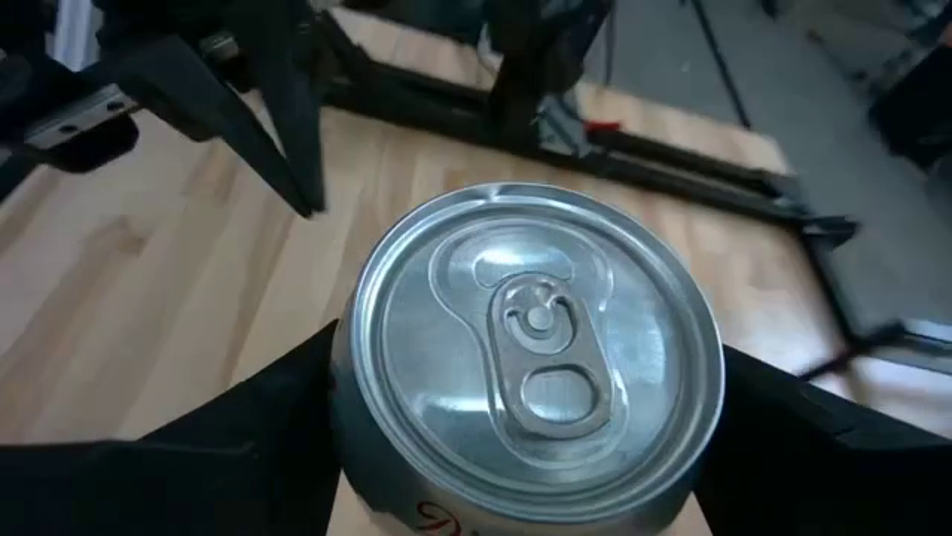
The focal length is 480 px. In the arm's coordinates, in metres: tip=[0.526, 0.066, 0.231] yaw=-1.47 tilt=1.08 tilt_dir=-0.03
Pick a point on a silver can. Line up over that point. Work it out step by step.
Silver can: at (543, 343)
Going straight down, the gripper lands at: (519, 345)
Offset right in the image ≈ -0.006 m (measured parallel to the ground, though from here the point appears right of the landing spot)
Offset up in the image ≈ -0.017 m
Image right, in the arm's axes = (cos(yaw), sin(yaw)) = (cos(-1.47), sin(-1.47)) = (0.101, -0.995)
Image up, in the arm's axes = (-sin(yaw), cos(yaw)) = (0.995, 0.101)
Move = offset right · image right + offset up · image up = -0.006 · (0.101, -0.995) + (-0.017) · (0.995, 0.101) = (-0.018, 0.004) m
Target = tip + move = (0.526, 0.066) + (-0.018, 0.004) = (0.508, 0.070) m
Length of the move = √((-0.018)² + 0.004²) = 0.018 m
Already lined up (within 0.02 m)? 0.018 < 0.02, so yes
